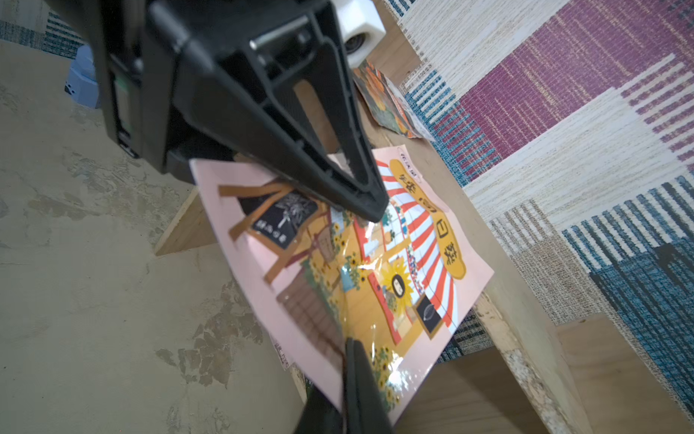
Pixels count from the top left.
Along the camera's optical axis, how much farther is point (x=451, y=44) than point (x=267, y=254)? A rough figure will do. 15in
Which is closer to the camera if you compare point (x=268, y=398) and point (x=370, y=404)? Point (x=370, y=404)
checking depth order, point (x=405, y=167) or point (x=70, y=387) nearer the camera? Point (x=405, y=167)
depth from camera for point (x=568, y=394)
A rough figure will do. 8in
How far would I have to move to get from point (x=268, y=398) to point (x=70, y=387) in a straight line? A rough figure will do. 11in
